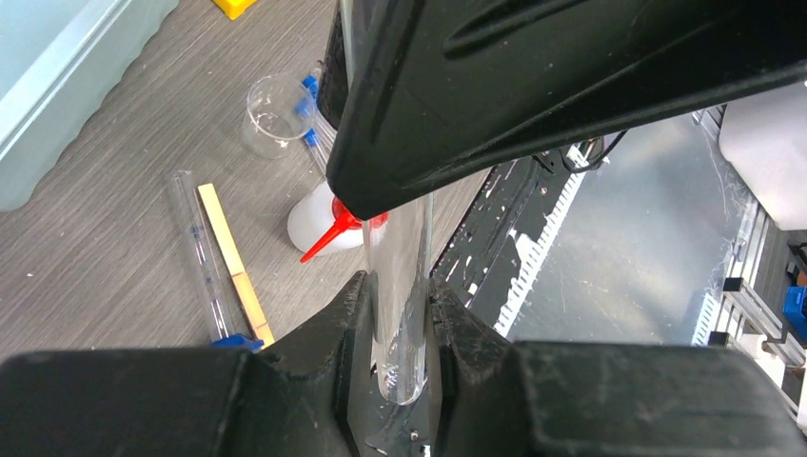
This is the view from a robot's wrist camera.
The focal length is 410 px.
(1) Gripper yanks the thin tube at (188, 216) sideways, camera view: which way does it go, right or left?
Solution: right
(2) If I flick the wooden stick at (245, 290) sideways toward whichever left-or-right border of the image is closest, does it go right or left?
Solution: left
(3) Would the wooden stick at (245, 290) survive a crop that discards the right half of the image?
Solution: yes
